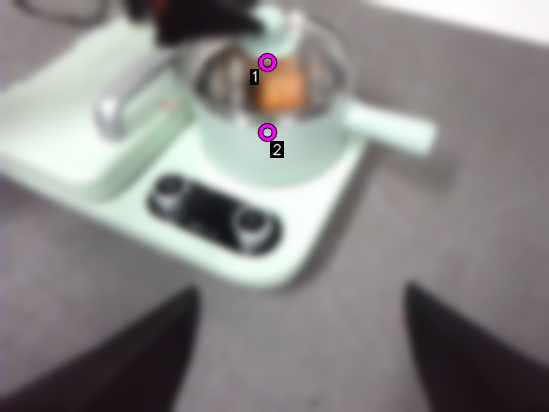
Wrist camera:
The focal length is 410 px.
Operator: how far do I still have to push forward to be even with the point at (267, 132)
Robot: Around 23.7 centimetres.
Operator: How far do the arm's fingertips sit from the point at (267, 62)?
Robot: Around 28.2 centimetres.
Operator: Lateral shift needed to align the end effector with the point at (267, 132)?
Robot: Left 2.8 centimetres.
